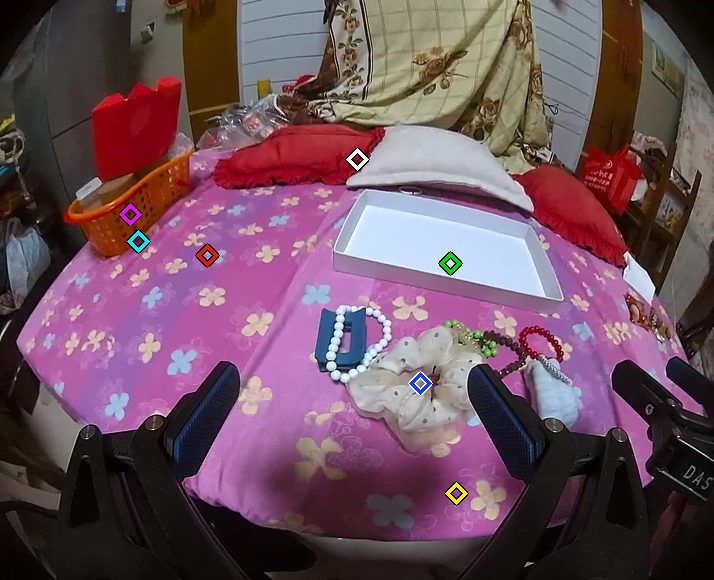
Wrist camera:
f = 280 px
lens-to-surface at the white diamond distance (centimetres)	58
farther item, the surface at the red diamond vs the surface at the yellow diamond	surface at the red diamond
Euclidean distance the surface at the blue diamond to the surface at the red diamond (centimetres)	36
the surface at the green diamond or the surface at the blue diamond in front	surface at the blue diamond
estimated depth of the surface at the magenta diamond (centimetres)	37
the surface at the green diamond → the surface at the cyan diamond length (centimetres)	57
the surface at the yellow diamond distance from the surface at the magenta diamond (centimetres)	62
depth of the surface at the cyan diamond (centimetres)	41
